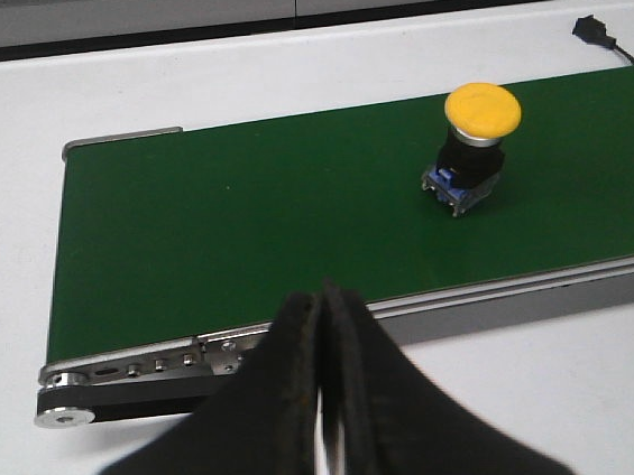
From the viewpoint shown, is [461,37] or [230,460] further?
[461,37]

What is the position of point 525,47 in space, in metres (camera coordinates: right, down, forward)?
(0.199, -0.182, 0.518)

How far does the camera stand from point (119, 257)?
320 mm

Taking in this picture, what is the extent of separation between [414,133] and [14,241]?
29.8 centimetres

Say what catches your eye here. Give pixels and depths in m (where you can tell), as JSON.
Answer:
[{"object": "black cable plug", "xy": [593, 31]}, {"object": "yellow button", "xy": [477, 142], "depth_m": 0.277}]

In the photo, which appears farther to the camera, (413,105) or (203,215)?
(413,105)

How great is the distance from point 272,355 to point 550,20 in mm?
561

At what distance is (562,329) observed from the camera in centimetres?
36.7

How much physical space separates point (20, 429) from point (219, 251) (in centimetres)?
15.9

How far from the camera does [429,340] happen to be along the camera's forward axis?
1.197 ft

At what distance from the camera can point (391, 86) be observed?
49.1 centimetres

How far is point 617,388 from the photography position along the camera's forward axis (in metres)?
0.35

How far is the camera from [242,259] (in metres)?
0.32

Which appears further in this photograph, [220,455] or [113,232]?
[113,232]

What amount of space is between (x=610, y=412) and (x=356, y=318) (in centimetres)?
30.3

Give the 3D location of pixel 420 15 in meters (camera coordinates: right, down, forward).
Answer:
(0.105, -0.226, 0.548)

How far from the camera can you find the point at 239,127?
0.37 m

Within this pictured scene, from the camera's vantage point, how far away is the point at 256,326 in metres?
0.30
